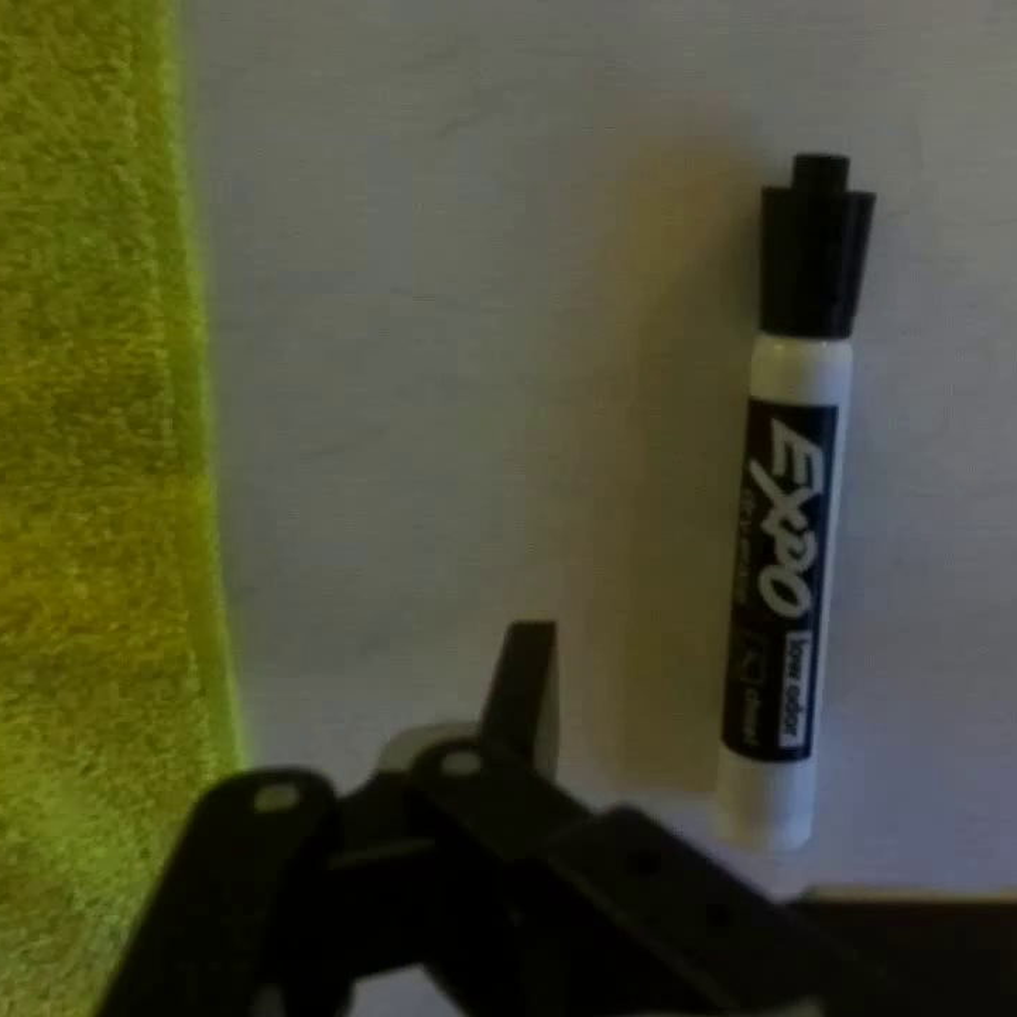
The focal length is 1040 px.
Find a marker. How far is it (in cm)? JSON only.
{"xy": [817, 213], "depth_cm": 16.6}
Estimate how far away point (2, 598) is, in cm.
18.1
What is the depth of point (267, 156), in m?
0.17
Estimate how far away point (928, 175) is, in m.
0.18
